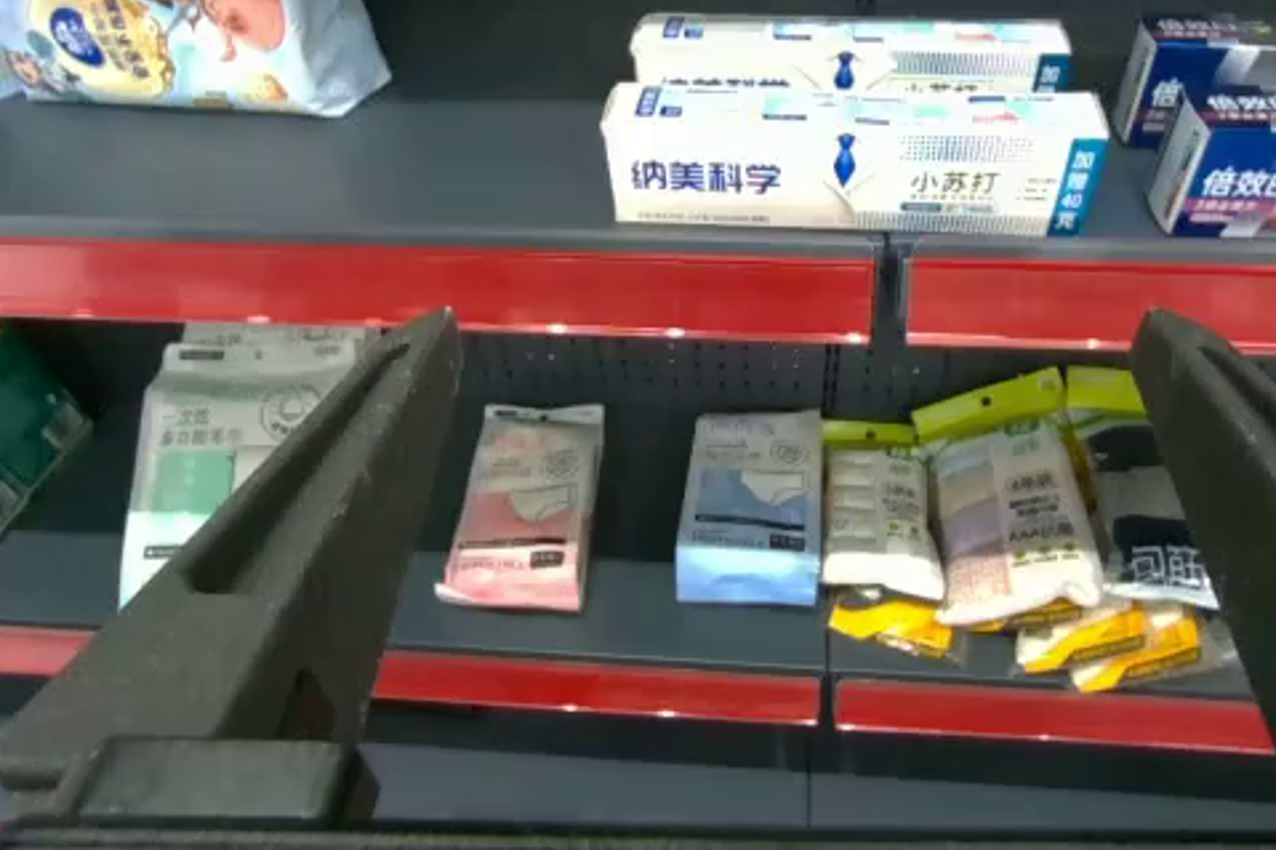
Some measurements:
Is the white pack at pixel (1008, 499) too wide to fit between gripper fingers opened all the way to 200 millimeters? nope
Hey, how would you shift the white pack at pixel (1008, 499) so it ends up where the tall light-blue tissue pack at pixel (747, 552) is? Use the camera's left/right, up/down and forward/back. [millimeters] left: 218 millimeters / down: 43 millimeters / back: 3 millimeters
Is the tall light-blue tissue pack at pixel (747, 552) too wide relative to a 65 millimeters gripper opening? yep
